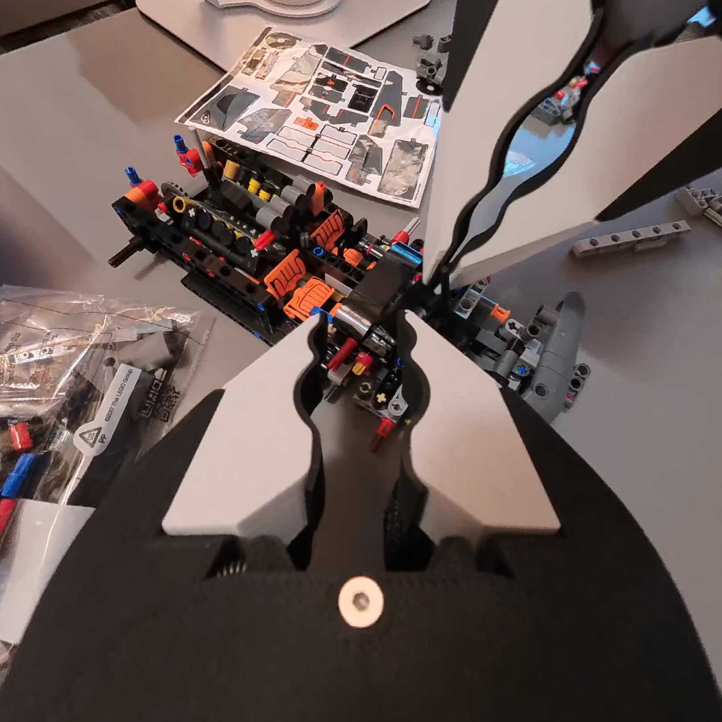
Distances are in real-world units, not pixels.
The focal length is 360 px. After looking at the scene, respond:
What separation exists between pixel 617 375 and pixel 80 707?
236 millimetres

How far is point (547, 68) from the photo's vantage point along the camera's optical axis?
9.4 cm

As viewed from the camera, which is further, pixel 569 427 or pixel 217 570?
pixel 569 427

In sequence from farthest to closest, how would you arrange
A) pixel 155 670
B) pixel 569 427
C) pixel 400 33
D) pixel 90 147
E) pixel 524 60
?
1. pixel 400 33
2. pixel 90 147
3. pixel 569 427
4. pixel 524 60
5. pixel 155 670

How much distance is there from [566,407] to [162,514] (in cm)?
17.7

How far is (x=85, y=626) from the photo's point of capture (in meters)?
0.051

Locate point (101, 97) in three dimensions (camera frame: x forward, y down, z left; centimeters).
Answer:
(24.8, -18.4, 18.1)

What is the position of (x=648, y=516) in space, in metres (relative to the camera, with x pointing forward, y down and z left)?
(0.171, 0.073, -0.136)

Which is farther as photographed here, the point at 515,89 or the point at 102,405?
the point at 102,405

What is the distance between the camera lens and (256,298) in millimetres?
169

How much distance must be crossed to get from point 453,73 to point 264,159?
0.556 feet

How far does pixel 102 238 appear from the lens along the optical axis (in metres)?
0.206

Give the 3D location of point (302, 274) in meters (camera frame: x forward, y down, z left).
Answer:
(0.180, -0.044, 0.030)

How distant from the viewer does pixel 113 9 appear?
0.294 metres

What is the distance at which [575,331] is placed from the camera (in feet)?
0.550

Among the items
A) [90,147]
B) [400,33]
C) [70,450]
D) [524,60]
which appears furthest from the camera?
[400,33]

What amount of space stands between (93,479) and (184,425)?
0.092 meters

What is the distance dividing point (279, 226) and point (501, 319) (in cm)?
11.8

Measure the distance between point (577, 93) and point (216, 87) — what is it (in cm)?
27.7

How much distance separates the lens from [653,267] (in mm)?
229

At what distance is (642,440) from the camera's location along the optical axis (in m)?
0.185

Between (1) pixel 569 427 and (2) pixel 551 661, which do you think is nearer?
(2) pixel 551 661

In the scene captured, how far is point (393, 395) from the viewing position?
16.4 centimetres
